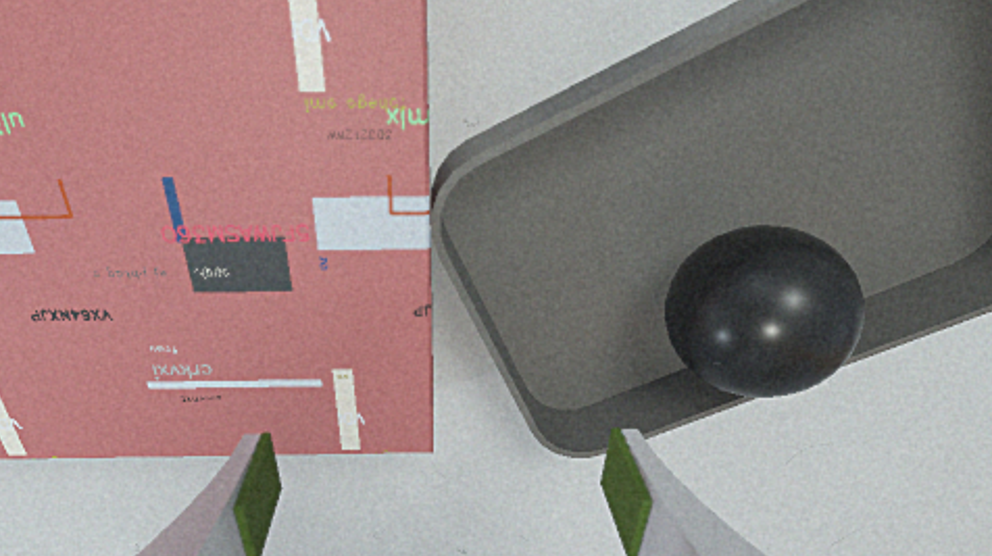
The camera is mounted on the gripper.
**How far do I need to slide sideways to line up with the tray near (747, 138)? No need to be exact. Write numbers in words.**
right by eight centimetres

**Please check if the fingers are aligned to the box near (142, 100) within 4 centimetres. Write 1 for yes and 0 for no.**
0

**What do the fingertips have to move, sideways, up/down and forward/back, to reach the ball? No need to be exact. Write numbers in words.**
right by seven centimetres, up by three centimetres, forward by two centimetres

**gripper axis vs pixel (88, 86): inside 5 centimetres? Write 1 for yes and 0 for no.**
0

**How far must the jaws travel forward to reach the level of the box? No need to be exact. Write numbers in words.**
three centimetres

**Which direction along each gripper axis, and how far, to get the fingertips on pixel (465, 115)? No need to be exact. Write numbers in words.**
right by one centimetre, up by six centimetres, forward by six centimetres

**Along the approach vector, what's the offset from the TCP to the tray? No need to be exact. Write numbers in words.**
six centimetres

